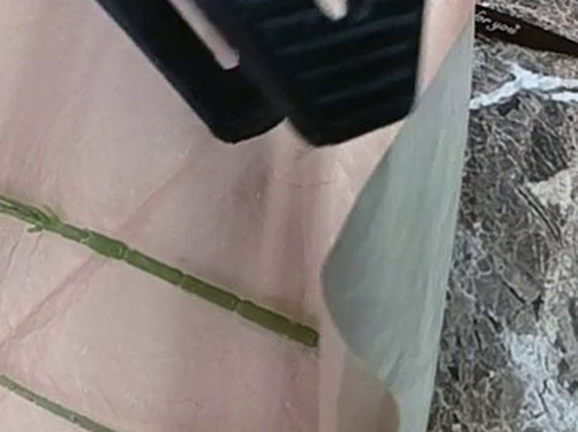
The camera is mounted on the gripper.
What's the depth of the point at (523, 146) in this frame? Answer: 17.2 cm
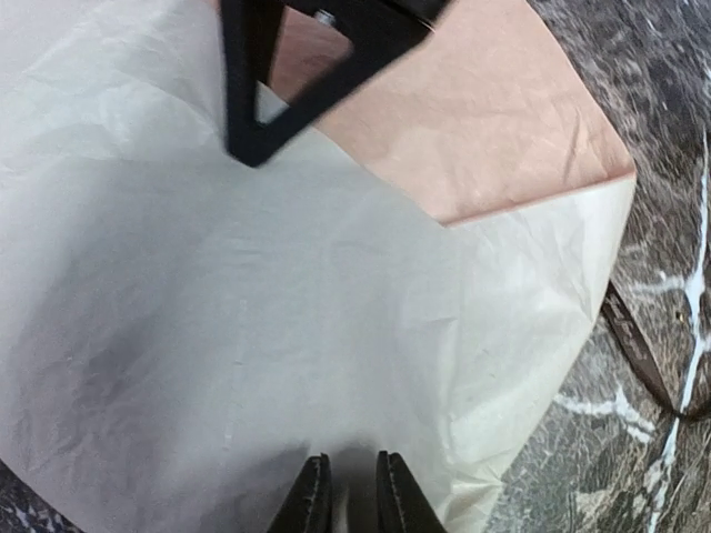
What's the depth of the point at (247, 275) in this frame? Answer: 12.0 cm
